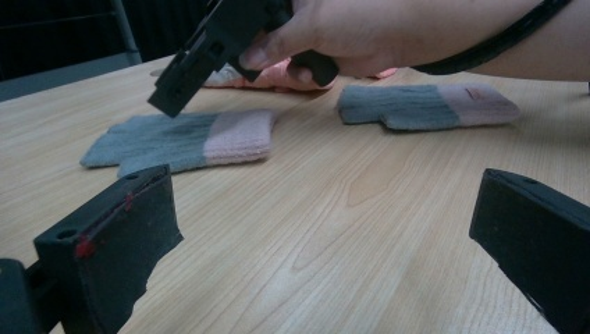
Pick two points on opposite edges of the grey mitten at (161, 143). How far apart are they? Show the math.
Real size ≈ 15.7 cm
Opposite edges: (90, 149), (270, 135)
Size in pixels = √((270 − 90)² + (149 − 135)²) = 181 px
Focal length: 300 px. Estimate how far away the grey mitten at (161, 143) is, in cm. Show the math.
Depth = focal length × real size ÷ size in pixels = 300 × 15.7 ÷ 181 = 26.0 cm
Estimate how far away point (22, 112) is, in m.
0.36
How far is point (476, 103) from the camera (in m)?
0.28
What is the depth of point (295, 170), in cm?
23.2
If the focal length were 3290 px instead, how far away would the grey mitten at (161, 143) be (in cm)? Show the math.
Depth = focal length × real size ÷ size in pixels = 3290 × 15.7 ÷ 181 = 285.4 cm
